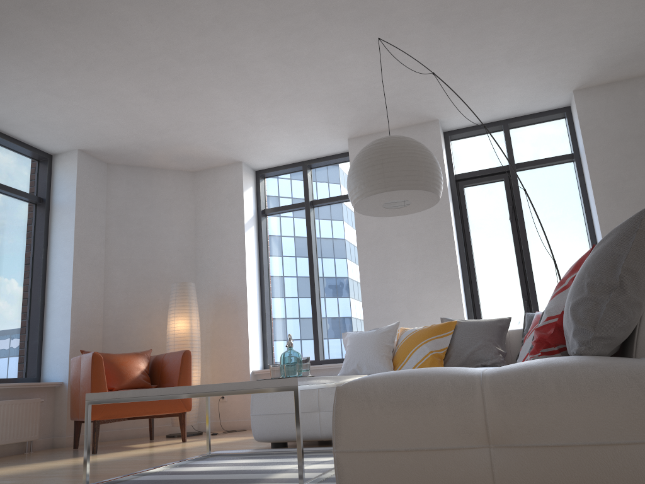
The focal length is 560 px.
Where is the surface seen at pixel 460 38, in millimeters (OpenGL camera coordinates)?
(1099, 1622, -4460)

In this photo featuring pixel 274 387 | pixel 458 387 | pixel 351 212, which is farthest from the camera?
pixel 351 212

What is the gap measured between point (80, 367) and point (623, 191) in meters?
5.08

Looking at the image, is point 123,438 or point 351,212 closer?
point 123,438

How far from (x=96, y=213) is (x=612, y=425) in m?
5.73

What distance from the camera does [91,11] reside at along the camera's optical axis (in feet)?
12.6

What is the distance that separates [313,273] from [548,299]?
247cm

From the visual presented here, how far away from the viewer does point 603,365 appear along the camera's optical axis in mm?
1379

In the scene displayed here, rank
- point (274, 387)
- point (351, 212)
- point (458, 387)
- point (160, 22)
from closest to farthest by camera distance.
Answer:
point (458, 387) → point (274, 387) → point (160, 22) → point (351, 212)

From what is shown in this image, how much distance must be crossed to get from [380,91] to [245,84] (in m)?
1.24

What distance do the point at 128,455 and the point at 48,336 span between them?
2007 mm

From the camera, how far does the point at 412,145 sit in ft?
10.9

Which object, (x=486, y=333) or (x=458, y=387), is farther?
(x=486, y=333)

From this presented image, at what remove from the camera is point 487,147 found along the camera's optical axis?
608cm

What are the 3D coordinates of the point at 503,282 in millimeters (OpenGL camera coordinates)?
(1857, -417, -5727)

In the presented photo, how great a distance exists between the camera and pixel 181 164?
257 inches

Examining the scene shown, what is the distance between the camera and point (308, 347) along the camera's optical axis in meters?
6.30

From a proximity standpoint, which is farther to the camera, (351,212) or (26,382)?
(351,212)

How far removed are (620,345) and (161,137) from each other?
498cm

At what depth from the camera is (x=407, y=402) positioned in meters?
1.47

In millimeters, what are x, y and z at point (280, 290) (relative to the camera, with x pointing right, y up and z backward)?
(-492, -566, -6562)

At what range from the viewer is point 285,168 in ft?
22.1

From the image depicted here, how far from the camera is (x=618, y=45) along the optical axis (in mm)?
4707
